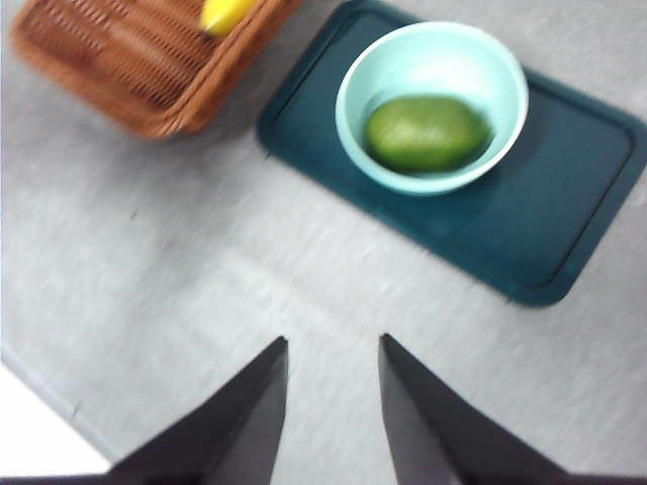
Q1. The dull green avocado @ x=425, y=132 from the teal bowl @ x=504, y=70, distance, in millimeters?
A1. It's about 66 millimeters.

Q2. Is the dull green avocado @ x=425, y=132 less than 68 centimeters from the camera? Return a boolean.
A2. True

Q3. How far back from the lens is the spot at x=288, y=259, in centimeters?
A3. The spot at x=288, y=259 sits about 35.0 centimeters away.

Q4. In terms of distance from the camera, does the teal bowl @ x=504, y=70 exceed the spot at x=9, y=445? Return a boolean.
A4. False

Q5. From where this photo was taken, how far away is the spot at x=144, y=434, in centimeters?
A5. Close to 33.4 centimeters.

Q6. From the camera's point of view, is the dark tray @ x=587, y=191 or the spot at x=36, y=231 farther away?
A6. The spot at x=36, y=231 is further away.

